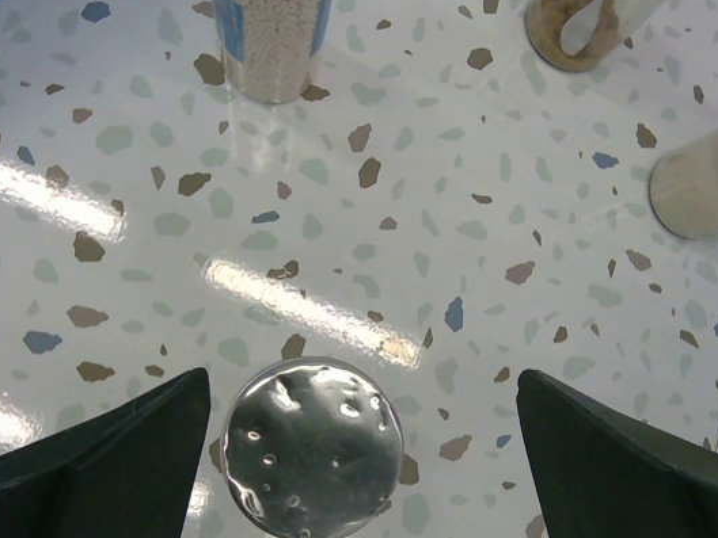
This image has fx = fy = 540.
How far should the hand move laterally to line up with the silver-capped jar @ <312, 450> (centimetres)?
Roughly 1.5 centimetres to the left for the silver-capped jar @ <312, 450>.
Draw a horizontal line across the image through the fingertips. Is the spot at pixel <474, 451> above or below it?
The spot at pixel <474, 451> appears below the fingertips in the image.
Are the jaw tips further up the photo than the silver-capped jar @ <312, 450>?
Yes.
